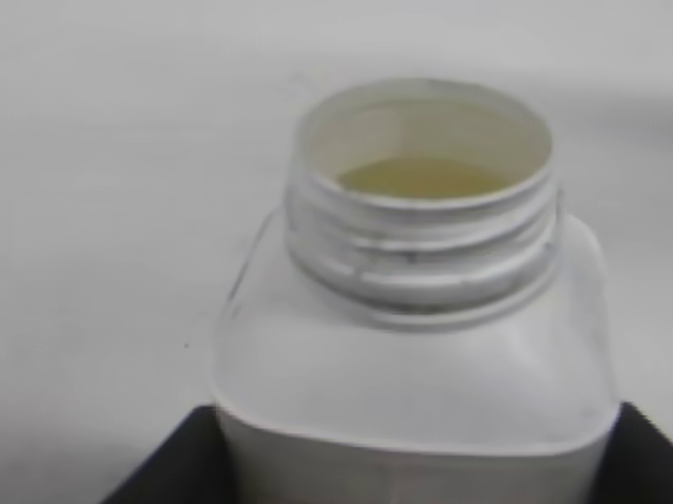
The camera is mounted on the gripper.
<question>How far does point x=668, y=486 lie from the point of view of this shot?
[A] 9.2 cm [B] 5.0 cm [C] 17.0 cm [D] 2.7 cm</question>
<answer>[A]</answer>
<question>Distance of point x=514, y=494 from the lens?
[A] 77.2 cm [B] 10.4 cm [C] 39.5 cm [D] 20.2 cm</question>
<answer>[B]</answer>
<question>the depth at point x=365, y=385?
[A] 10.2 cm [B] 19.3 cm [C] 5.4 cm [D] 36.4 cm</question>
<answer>[A]</answer>
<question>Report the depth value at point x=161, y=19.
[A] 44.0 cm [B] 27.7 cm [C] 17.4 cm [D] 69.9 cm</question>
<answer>[A]</answer>
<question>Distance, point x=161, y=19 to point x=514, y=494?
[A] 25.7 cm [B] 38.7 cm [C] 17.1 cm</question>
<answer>[B]</answer>
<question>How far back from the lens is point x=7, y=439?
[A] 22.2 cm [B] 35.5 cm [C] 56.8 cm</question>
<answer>[A]</answer>
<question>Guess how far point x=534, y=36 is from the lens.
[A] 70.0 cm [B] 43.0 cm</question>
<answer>[B]</answer>
